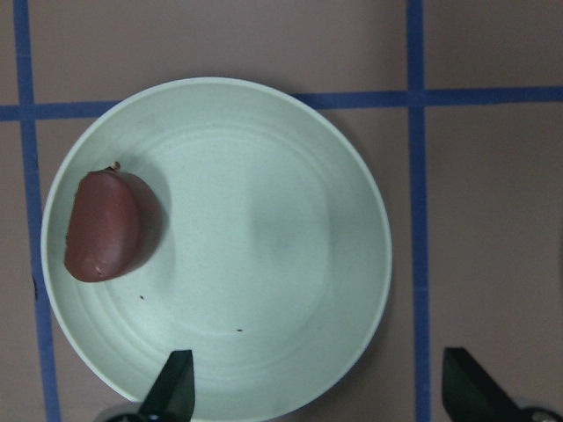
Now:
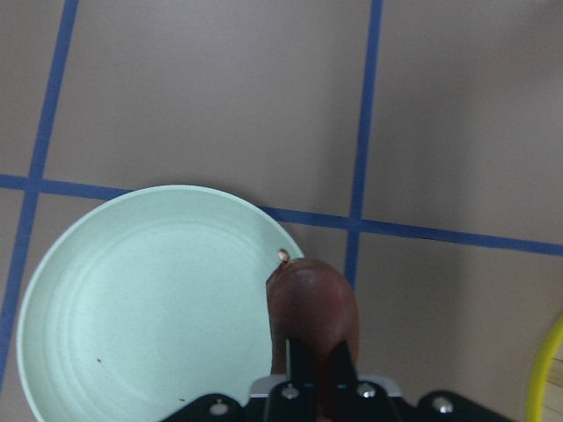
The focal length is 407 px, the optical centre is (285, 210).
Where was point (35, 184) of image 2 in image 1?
[29, 111]
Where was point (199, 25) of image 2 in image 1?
out of view
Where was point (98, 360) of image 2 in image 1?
[141, 297]
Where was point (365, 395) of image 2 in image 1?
on the gripper
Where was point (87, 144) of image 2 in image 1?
[73, 53]
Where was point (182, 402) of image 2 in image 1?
[240, 332]
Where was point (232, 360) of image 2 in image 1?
[286, 280]
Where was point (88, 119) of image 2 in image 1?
[66, 20]
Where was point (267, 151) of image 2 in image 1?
[290, 19]
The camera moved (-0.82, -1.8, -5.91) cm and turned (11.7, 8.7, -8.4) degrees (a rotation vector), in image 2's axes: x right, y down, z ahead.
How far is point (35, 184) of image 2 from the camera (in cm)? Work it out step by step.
Match in image 1: (29, 111)
Lens distortion: small
Corrected for the turn = (29, 111) rotated by (-11.7, -8.7, 8.4) degrees = (-41, 146)
Shift in x = -41 - 35 = -76 px
Pixels from centre = -41 - 285 = -326 px
Depth = (focal length · move right - pixels from centre · move ahead) / shift = (407 · (-0.82) - (-326) · (-5.91)) / (-76) = (-333.74 - 1926.66) / (-76) = -2260.4 / (-76) = 29.7 cm
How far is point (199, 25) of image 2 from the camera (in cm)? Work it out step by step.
Match in image 1: out of view, so can't triangulate
Depth by eye ≈ 32.4 cm
